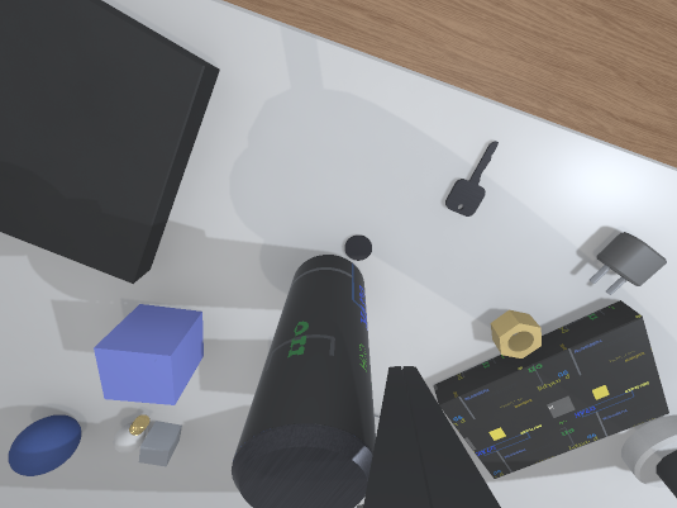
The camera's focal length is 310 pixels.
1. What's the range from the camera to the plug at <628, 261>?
Depth: 19.5 centimetres.
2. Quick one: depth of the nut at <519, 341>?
It's 24.4 centimetres away.
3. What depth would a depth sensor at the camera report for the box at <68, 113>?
Somewhere near 16.8 centimetres.
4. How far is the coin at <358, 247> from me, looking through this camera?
Looks like 21.7 centimetres.
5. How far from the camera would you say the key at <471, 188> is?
Approximately 19.4 centimetres.
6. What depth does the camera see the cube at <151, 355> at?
It's 20.9 centimetres away.
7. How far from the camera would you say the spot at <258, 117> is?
Around 18.3 centimetres.
